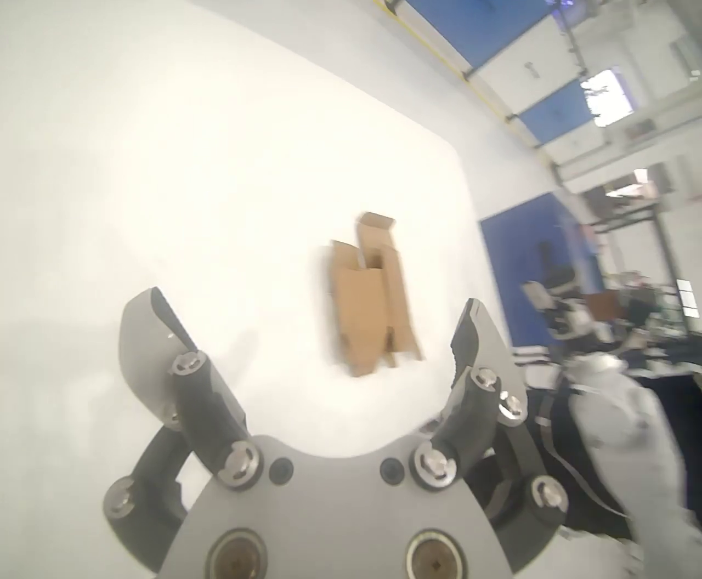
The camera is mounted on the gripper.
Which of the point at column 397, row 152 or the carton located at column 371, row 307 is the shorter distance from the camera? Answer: carton located at column 371, row 307
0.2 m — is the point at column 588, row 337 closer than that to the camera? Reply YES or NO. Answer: NO
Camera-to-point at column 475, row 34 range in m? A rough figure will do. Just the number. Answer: 2.6
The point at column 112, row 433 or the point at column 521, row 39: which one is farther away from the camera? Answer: point at column 521, row 39
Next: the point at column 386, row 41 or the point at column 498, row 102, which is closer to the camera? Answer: point at column 386, row 41
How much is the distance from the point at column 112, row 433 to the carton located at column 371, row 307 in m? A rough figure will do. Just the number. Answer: 0.3
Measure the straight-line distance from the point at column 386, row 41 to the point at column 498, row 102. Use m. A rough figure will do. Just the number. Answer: 2.3
